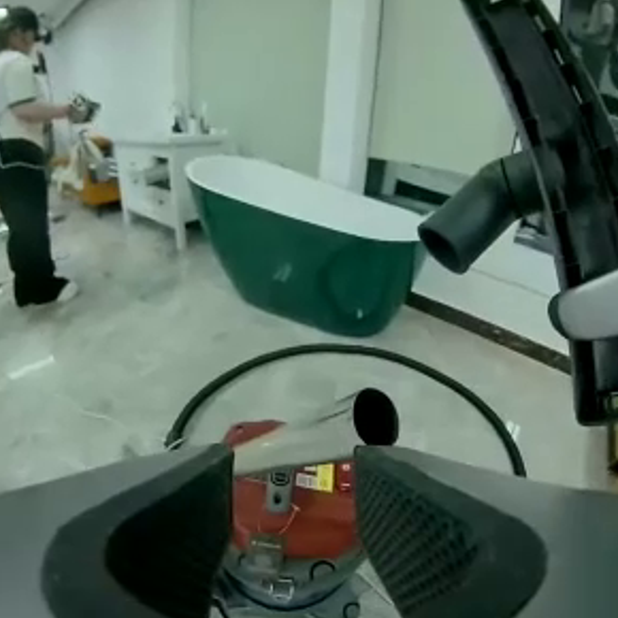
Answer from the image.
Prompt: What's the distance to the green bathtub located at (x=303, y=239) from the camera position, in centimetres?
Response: 126.0

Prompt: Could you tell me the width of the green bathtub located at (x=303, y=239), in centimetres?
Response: 100.3

